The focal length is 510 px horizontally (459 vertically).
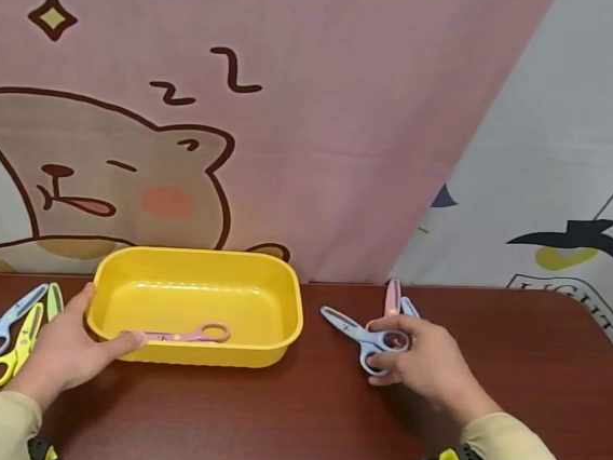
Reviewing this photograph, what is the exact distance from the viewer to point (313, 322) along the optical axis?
66.5 centimetres

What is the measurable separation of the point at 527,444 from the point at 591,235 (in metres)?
0.397

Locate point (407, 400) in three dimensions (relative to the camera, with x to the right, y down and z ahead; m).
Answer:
(0.114, 0.217, 0.596)

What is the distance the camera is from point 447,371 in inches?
19.54

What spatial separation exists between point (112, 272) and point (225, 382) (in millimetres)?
204

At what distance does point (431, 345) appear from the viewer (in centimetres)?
52.1

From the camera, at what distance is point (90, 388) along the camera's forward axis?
1.665ft

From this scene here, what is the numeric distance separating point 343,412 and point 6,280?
18.85 inches

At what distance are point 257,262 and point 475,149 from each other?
0.915ft

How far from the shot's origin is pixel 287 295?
0.652 m

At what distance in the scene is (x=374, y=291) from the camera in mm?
749

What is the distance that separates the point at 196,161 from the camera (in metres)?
0.550

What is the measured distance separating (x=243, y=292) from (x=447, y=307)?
307 millimetres

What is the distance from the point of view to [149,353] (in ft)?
1.780

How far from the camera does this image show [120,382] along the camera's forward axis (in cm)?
52.3

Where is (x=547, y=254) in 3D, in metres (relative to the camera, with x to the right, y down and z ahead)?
(0.315, 0.040, 0.758)

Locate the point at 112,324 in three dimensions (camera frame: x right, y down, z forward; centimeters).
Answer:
(-23.4, 12.7, 58.0)

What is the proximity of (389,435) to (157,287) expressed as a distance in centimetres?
32.7
